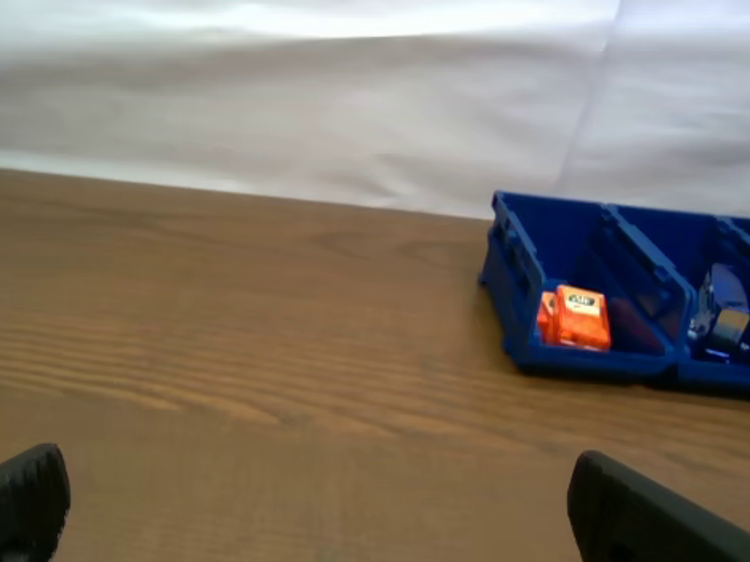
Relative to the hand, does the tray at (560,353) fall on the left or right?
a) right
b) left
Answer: a
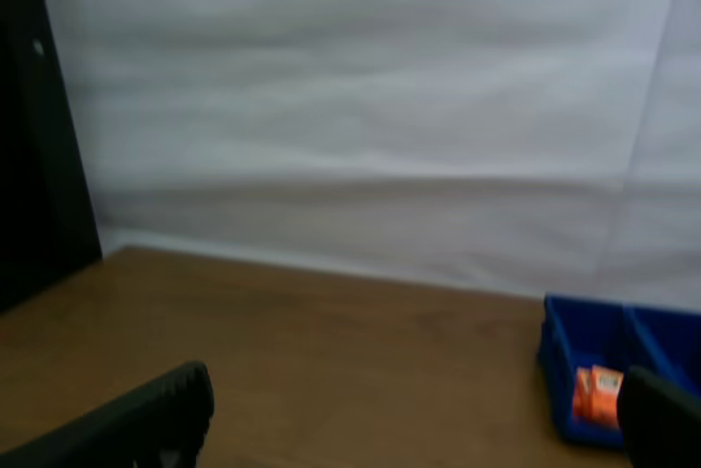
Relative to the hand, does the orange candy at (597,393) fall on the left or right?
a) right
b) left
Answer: a
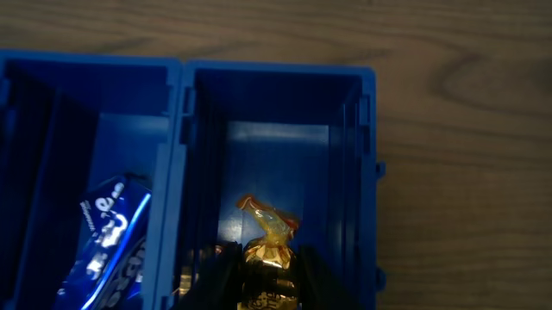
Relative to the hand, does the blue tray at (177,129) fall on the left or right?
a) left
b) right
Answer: a
